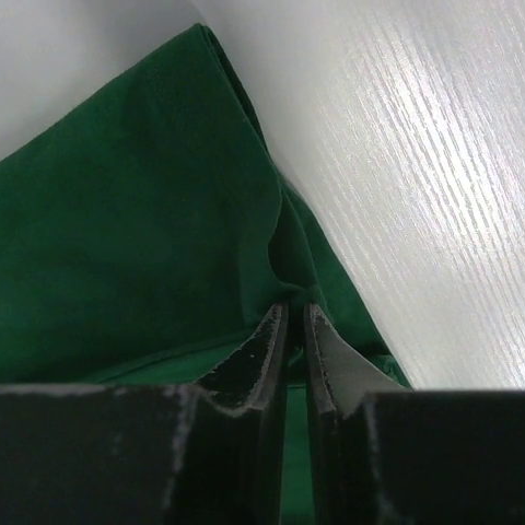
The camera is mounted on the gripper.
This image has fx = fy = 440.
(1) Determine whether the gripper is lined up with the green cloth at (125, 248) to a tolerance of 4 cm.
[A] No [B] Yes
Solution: A
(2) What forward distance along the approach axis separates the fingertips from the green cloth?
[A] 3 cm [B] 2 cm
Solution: A
